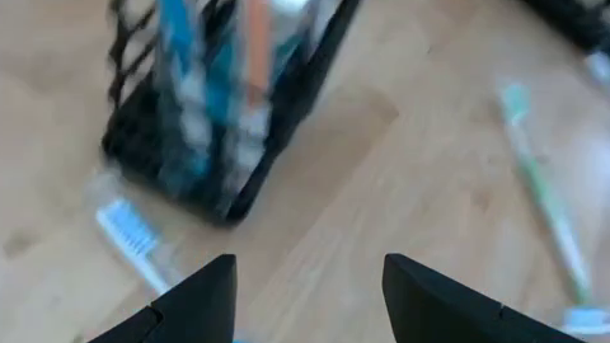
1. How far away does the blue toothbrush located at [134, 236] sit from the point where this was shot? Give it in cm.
18.6 centimetres
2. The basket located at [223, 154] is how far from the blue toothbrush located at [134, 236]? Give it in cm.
5.8 centimetres
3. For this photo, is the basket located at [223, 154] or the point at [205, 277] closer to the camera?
the point at [205, 277]
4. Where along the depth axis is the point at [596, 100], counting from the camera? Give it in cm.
45.0 centimetres
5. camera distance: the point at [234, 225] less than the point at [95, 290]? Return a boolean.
false
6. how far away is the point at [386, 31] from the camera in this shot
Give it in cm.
35.9 centimetres
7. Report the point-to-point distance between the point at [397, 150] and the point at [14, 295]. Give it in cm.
23.8 centimetres
